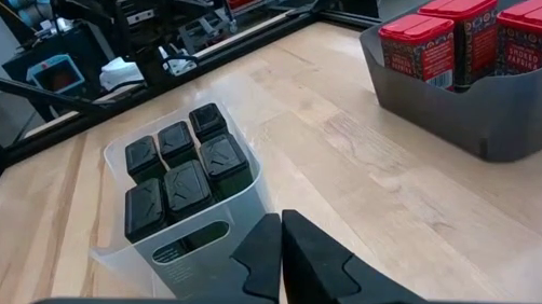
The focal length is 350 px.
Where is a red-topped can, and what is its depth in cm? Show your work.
Pixel: (424, 47)
Opposite edges: (381, 43), (452, 54)
Span in pixels = √((452 − 381)² + (54 − 43)²) = 72 px
Physical span ≈ 6.9 cm
Distance from the camera = focal length × physical span / span in pixels = 350 × 6.9 / 72 = 33.5 cm
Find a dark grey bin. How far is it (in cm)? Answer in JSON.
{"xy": [505, 122], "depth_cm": 25.5}
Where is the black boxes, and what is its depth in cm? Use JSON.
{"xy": [184, 187], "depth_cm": 25.7}
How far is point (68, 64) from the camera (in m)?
2.531
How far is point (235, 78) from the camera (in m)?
0.648
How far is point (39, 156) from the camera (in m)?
0.687
